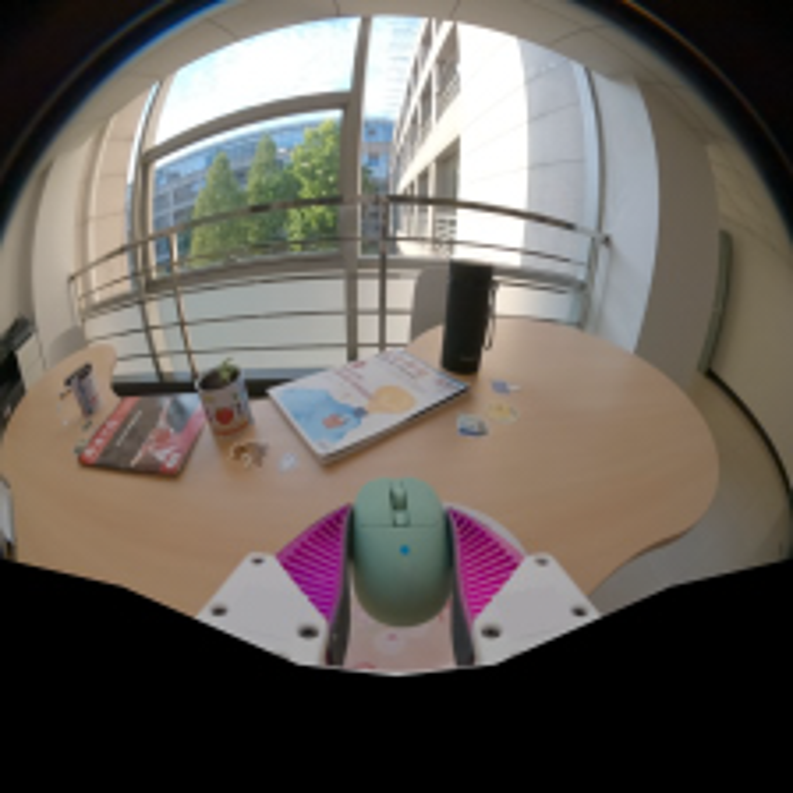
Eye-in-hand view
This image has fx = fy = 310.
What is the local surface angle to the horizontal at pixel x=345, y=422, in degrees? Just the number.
1
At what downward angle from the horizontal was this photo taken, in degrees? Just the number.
32
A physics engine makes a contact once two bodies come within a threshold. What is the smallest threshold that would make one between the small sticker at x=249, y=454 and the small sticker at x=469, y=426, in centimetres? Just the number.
27.6
